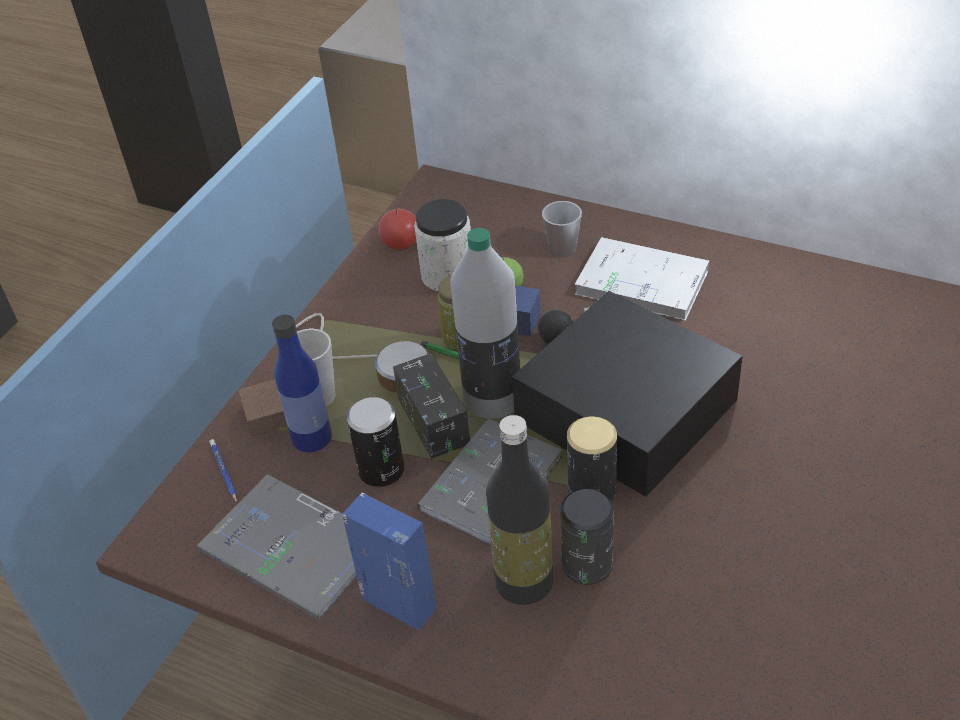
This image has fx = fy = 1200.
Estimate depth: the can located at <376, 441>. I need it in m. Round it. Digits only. 1.6
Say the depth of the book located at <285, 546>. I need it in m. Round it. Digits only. 1.6
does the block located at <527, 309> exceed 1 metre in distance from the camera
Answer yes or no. yes
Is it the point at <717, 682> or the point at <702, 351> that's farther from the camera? point at <702, 351>
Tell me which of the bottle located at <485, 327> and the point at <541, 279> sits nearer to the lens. bottle located at <485, 327>
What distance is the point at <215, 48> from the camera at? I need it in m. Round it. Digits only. 2.9
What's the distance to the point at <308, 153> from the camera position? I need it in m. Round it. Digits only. 2.2
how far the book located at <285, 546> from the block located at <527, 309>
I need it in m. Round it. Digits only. 0.5
